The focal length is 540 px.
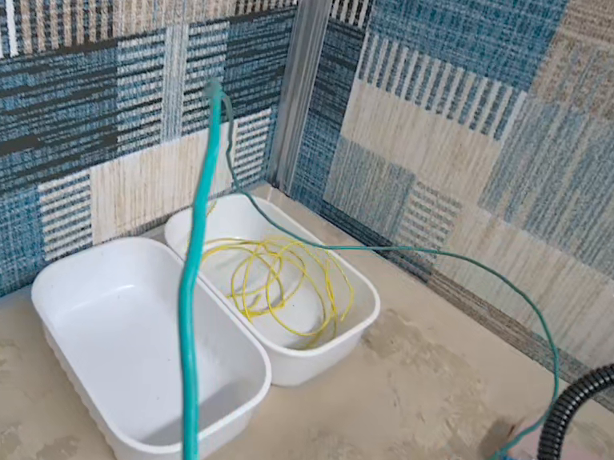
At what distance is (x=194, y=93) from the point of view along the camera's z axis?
702 mm

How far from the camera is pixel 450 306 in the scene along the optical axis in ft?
2.451

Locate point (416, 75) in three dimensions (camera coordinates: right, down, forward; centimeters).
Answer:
(13.1, -18.6, 74.1)

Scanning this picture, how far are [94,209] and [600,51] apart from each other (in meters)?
0.575

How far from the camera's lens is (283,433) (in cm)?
53.0

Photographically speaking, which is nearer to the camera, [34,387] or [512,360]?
[34,387]

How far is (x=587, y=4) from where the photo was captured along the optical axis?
60.9 cm

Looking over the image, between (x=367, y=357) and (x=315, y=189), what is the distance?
1.111 feet

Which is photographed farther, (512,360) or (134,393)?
(512,360)

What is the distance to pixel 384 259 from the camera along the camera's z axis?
866 millimetres

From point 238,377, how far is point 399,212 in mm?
380

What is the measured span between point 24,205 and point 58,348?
19.2 centimetres

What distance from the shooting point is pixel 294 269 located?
692 millimetres

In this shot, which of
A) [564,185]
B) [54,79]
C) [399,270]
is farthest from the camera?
[399,270]

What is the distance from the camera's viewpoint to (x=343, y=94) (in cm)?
81.6

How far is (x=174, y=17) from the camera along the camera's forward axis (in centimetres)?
61.7

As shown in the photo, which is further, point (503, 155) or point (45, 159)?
point (503, 155)

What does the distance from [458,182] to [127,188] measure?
431mm

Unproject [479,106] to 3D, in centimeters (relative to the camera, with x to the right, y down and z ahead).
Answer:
(19.6, -13.8, 70.6)

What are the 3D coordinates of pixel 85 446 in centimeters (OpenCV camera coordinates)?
(-20.3, 18.5, 46.0)

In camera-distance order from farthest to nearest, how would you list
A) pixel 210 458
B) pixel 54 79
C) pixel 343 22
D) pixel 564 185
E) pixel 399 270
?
pixel 399 270, pixel 343 22, pixel 564 185, pixel 54 79, pixel 210 458

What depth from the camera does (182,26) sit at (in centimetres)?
63.2

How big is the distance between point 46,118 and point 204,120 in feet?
0.795
